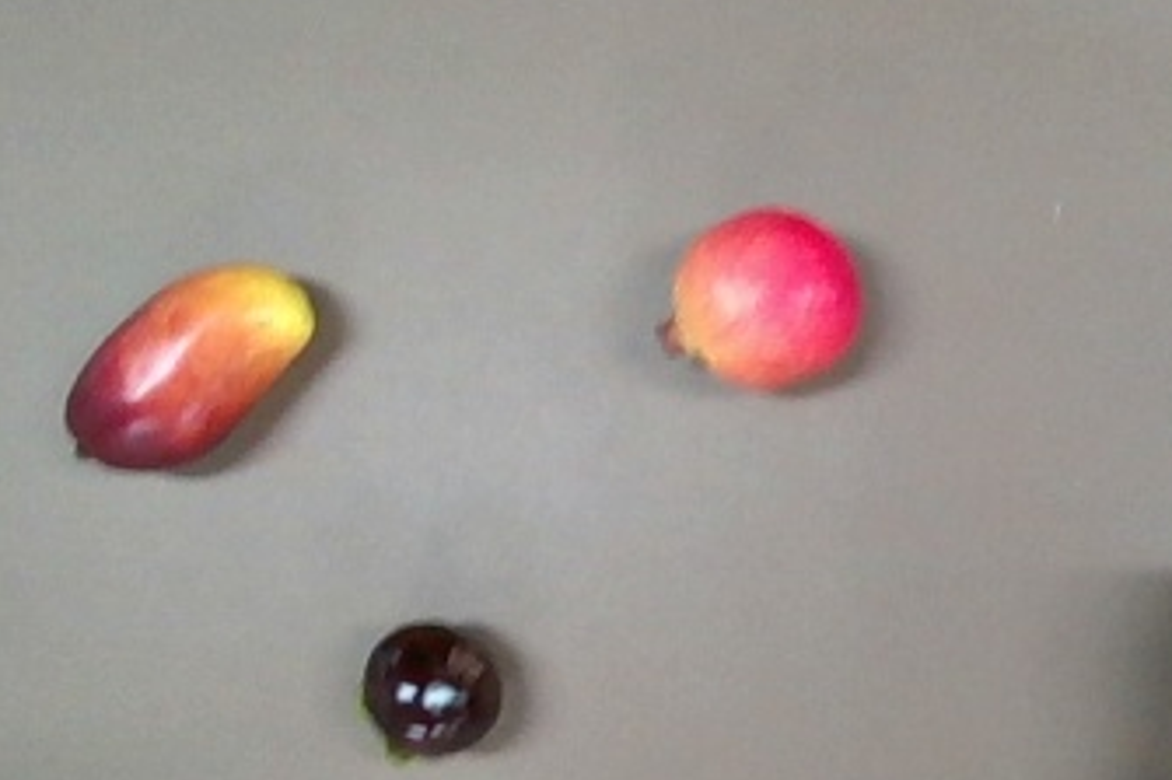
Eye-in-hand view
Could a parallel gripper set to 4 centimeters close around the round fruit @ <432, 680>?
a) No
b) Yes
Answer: a
